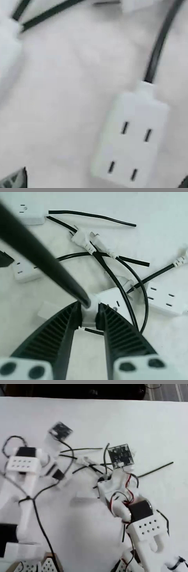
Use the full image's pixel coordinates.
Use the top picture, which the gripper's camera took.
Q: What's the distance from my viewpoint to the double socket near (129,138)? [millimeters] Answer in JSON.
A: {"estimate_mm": 159}
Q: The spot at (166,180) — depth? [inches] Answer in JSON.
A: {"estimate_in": 6.8}
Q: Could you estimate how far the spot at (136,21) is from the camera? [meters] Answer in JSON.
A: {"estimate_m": 0.170}
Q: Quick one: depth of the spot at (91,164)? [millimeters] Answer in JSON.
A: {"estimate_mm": 176}
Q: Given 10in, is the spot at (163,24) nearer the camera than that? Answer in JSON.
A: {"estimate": true}
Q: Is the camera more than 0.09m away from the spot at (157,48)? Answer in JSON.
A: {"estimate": true}
